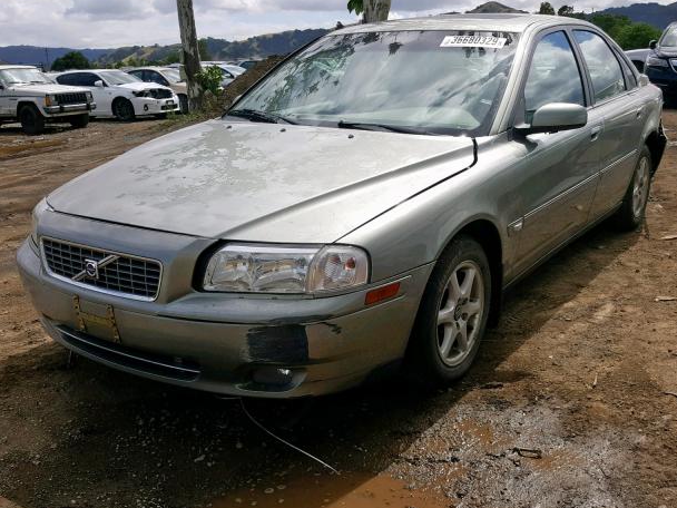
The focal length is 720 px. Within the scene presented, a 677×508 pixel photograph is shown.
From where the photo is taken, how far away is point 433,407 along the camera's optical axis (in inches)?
124

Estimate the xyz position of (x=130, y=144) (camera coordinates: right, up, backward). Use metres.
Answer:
(-4.04, 2.13, -13.97)

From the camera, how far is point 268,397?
8.65 ft

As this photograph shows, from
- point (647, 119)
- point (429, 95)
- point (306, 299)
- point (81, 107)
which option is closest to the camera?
point (306, 299)

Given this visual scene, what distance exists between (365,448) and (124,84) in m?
19.3

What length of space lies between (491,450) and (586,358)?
1.02 m

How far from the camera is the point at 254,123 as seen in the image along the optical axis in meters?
3.99

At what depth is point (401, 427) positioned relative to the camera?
301 centimetres

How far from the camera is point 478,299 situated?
133 inches

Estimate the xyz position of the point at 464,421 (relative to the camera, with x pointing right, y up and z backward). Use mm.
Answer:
(532, -706, -3023)

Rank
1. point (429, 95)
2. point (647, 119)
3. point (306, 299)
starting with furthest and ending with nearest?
point (647, 119) → point (429, 95) → point (306, 299)

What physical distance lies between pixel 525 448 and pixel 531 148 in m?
1.58

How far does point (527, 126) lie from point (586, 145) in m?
0.85

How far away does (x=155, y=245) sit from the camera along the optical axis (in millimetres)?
2620

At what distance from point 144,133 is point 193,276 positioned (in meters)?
14.3

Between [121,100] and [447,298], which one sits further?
[121,100]

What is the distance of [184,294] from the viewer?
8.51 feet

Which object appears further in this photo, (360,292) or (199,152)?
(199,152)

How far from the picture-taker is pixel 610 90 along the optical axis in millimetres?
4934

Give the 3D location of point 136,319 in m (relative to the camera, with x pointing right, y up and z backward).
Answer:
(-0.75, -0.24, -2.65)

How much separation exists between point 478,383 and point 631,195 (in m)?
2.83

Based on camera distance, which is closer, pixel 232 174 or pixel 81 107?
pixel 232 174

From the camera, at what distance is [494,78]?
12.1ft
